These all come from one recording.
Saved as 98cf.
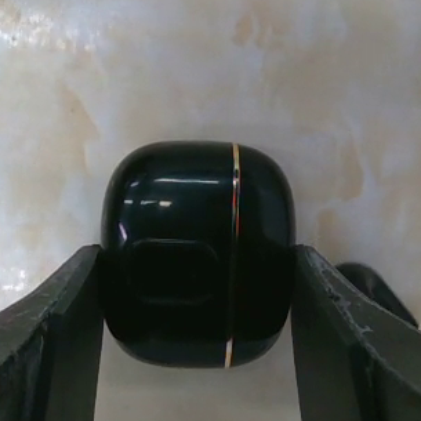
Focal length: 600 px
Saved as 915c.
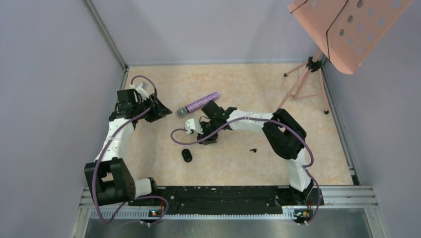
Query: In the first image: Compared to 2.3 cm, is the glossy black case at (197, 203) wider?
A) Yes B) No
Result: A)
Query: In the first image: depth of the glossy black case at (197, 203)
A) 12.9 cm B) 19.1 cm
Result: A)
